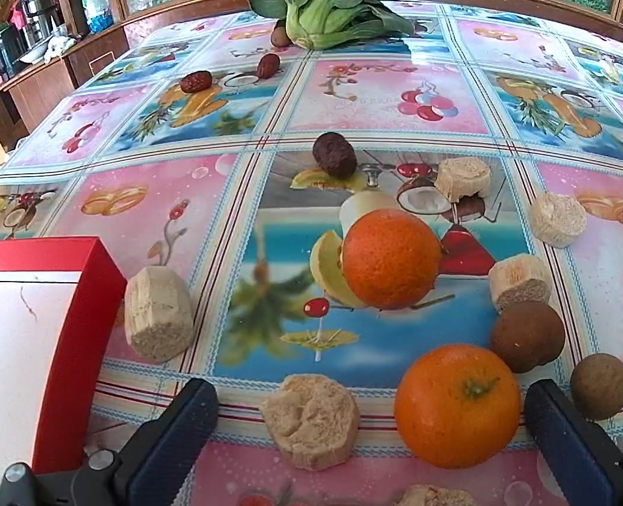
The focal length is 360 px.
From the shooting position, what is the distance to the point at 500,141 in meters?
0.188

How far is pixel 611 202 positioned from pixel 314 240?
166mm

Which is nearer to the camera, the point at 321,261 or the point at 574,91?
the point at 321,261

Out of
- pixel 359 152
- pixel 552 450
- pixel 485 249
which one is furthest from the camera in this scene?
pixel 359 152

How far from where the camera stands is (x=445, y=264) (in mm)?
138

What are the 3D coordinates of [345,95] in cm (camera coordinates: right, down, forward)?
(2.0, -11.2, 24.0)

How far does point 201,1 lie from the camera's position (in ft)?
3.190

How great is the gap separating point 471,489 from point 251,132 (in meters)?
0.216

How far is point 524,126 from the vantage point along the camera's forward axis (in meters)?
0.200

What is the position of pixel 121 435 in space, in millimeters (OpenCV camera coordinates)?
(-73, 64, 109)

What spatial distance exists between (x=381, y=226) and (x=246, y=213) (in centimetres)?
7.8

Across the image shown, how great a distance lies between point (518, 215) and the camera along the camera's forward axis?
150 mm

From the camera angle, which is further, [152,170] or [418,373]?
[152,170]

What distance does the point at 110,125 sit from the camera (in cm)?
27.3

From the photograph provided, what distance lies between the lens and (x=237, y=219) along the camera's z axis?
17.0 cm

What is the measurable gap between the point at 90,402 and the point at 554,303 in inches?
7.48

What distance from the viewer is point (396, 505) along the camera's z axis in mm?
78

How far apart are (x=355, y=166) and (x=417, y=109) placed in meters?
0.083

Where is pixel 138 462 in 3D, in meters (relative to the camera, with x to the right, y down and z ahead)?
(-0.042, 0.046, 0.067)

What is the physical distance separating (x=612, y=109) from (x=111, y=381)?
0.408 metres

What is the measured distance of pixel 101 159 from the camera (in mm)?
236

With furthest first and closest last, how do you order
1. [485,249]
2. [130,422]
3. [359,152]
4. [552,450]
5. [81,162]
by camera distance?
[81,162] > [359,152] > [485,249] > [130,422] > [552,450]

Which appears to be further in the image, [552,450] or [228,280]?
[228,280]
